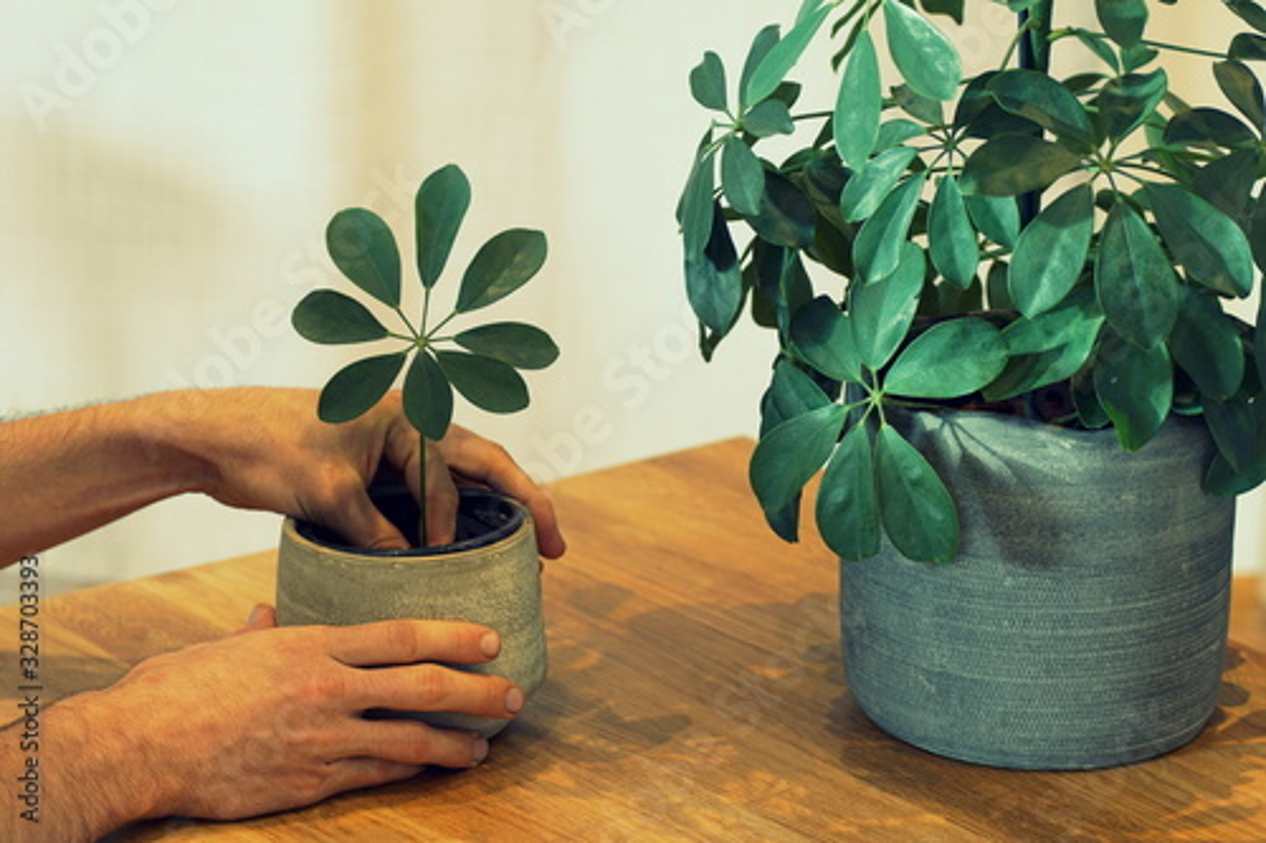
Estimate, in the real 3D scene, the distance from the potted plant at <429, 408> to the large gray planter at <1049, 601>. (Unit: mm) It comes to 304 mm.
How far is the large gray planter at <1049, 601> from me, looking through this camera? (Unit: mm) Roughly 1159 mm.
How far does point <163, 416> sit from point <844, 502>? (Unit: mm) Looks like 423 mm.
